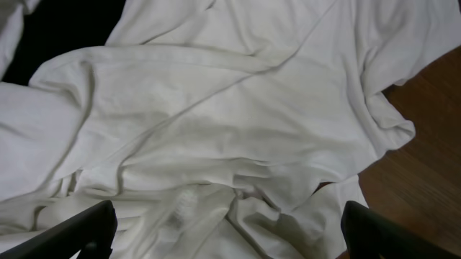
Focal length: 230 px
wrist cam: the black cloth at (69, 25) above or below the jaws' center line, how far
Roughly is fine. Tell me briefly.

0.07m up in the wrist view.

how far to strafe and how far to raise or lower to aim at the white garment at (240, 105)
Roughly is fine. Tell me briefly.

Translate 0.01m right and 0.00m up.

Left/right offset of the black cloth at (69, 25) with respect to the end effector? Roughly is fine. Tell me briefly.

0.12m left, more or less.

